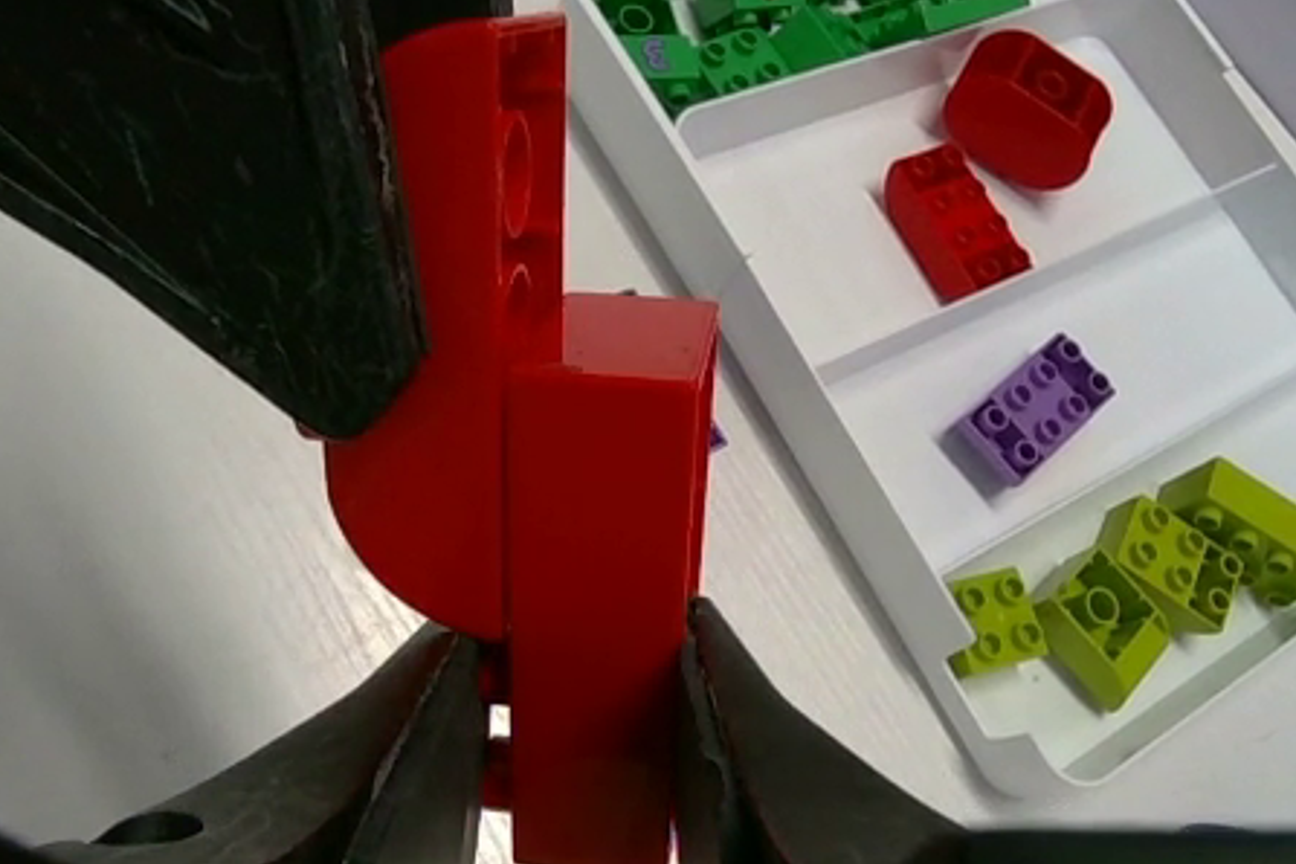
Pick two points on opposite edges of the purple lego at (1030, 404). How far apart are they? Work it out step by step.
Actual size ≈ 3.0 cm
Endpoints: (1006, 378), (1064, 440)
Size in pixels = √((1064 - 1006)² + (440 - 378)²) = 85 px
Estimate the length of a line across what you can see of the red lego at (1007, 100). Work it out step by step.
Actual size ≈ 6.0 cm
Endpoints: (959, 73), (1093, 149)
Size in pixels = √((1093 - 959)² + (149 - 73)²) = 154 px
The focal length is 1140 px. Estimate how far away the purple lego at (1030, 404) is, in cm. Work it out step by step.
Depth = focal length · actual size / size in pixels = 1140 · 3.0 / 85 = 40.2 cm
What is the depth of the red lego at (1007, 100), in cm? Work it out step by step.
Depth = focal length · actual size / size in pixels = 1140 · 6.0 / 154 = 44.4 cm
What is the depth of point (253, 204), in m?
0.10
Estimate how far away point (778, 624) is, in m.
0.38
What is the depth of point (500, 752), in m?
0.13
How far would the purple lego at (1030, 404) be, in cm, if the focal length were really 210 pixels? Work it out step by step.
Depth = focal length · actual size / size in pixels = 210 · 3.0 / 85 = 7.4 cm
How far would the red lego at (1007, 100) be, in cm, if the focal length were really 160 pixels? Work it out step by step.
Depth = focal length · actual size / size in pixels = 160 · 6.0 / 154 = 6.2 cm
